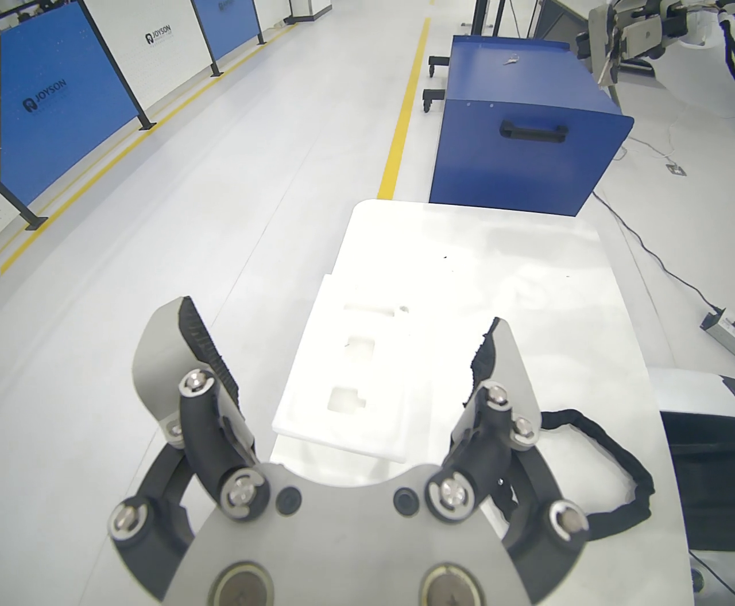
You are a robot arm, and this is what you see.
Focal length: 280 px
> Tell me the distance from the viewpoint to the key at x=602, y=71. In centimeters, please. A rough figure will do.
The camera is 18 cm from the key at x=602, y=71.
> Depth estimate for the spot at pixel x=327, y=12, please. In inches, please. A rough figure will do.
Estimated at 189 in.
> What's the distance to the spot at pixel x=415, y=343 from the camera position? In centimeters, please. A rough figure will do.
Roughly 47 cm from the viewpoint.
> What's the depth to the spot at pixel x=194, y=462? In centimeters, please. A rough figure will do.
Roughly 7 cm from the viewpoint.
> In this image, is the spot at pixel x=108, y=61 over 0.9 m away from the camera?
Yes.
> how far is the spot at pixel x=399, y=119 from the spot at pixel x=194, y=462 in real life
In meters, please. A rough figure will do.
Looks like 2.74 m.
